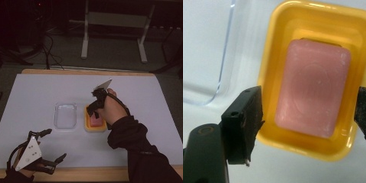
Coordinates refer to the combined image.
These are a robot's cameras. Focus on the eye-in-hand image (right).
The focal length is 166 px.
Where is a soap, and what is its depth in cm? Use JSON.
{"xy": [313, 88], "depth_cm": 13.5}
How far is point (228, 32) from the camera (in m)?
0.184
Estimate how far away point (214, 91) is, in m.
0.193
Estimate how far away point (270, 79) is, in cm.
15.7
